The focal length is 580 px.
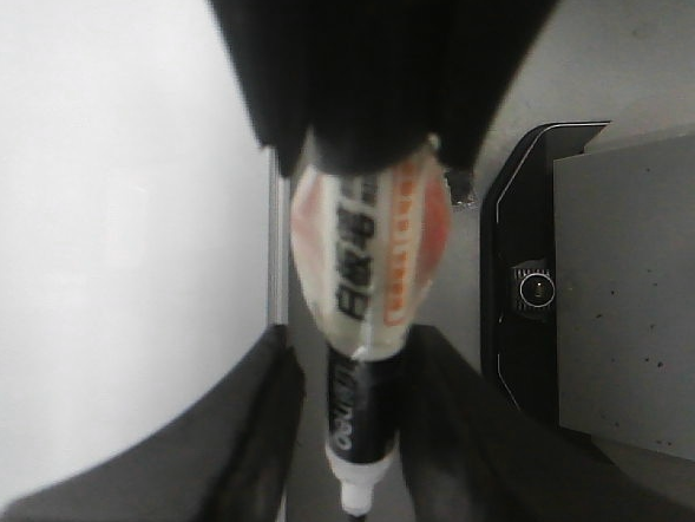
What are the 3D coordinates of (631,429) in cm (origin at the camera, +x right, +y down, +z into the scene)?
(30.9, 18.2, 63.8)

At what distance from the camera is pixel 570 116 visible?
1051 millimetres

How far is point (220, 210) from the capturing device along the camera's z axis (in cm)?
35.6

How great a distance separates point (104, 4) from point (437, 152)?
0.284 m

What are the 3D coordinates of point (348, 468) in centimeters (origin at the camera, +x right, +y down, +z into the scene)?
(0.0, 4.1, 11.8)

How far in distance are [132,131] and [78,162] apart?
35mm

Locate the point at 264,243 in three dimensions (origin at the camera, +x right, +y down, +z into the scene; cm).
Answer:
(-5.5, -1.1, 38.5)

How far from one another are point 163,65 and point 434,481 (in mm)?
300

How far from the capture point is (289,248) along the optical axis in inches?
15.67

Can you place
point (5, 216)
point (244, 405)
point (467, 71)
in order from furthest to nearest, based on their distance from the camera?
1. point (5, 216)
2. point (244, 405)
3. point (467, 71)

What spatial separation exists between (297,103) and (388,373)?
0.178 ft

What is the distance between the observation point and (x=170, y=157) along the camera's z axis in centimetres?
33.0

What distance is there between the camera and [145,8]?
1.046ft

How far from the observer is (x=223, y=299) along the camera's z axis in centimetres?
35.8

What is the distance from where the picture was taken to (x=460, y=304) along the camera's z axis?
3.423ft

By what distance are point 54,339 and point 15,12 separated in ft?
0.502

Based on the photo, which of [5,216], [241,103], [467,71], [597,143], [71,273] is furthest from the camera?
[597,143]

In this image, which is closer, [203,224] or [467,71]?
[467,71]

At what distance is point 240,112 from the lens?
0.370 m

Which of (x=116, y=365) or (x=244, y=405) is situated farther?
(x=116, y=365)

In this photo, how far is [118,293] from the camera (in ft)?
1.000

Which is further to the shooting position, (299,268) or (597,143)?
(597,143)

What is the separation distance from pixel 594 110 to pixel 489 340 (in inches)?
18.30
